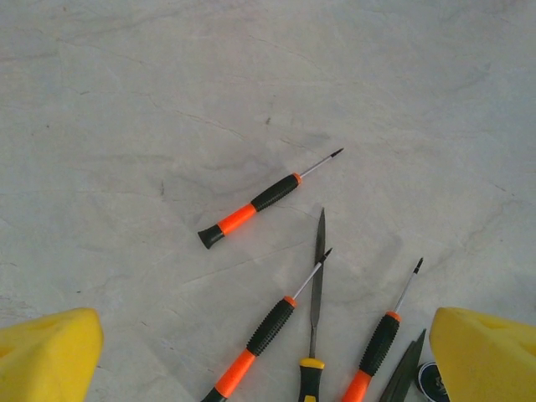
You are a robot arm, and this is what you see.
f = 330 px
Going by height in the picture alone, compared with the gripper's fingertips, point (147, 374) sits lower.
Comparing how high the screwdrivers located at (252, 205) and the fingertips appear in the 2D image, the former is higher.
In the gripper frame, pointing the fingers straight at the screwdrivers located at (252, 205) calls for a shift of 0.9 centimetres left and 4.6 centimetres down.
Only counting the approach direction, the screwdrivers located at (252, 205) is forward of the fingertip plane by 16.9 centimetres.
